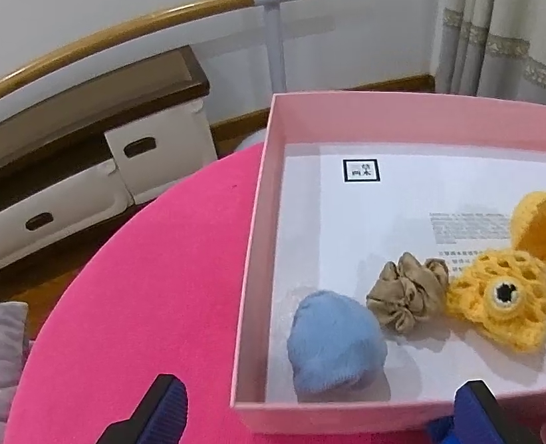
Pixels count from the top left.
[request] I need to know which of the spot at pixel (181, 166) and the spot at pixel (411, 291) is farther from the camera.
[reply] spot at pixel (181, 166)
[request] I need to know which of the spot at pixel (544, 225) and the spot at pixel (14, 18) is farther from the camera.
[reply] spot at pixel (14, 18)
[request] I need to know which of the spot at pixel (257, 70) and the spot at pixel (54, 133) is farther from the camera.
[reply] spot at pixel (257, 70)
[request] Find the distance between the spot at pixel (134, 160) and the camera. Use mm. Just the number.
[reply] 1167
[request] How far is the spot at pixel (54, 133) to the spot at pixel (257, 70)? Use mm. Just the number.
[reply] 679
[request] how far between the spot at pixel (14, 18) and the spot at pixel (411, 291)
Use mm. Just the number.
[reply] 1236
